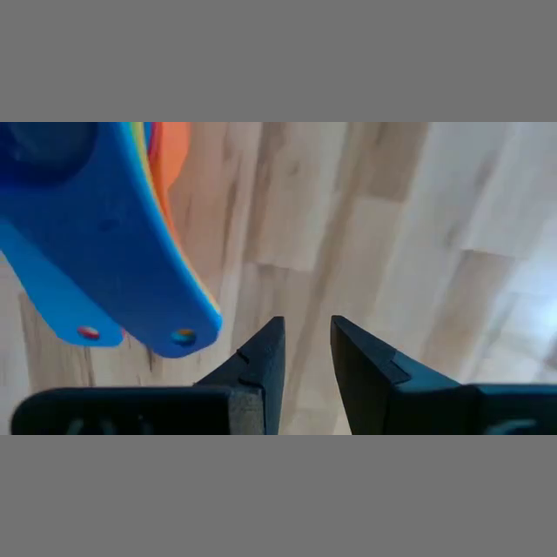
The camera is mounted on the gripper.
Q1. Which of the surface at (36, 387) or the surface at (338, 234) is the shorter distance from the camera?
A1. the surface at (338, 234)

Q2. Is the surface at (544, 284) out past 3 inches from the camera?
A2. yes

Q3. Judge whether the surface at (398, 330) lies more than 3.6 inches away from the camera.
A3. yes

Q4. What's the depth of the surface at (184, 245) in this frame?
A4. 6.6 inches

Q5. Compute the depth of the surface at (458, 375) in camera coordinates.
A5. 8.1 inches

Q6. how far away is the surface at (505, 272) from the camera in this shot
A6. 7.1 inches

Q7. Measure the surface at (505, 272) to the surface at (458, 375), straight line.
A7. 3.2 inches

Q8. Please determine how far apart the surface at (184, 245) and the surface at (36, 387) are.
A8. 6.1 inches

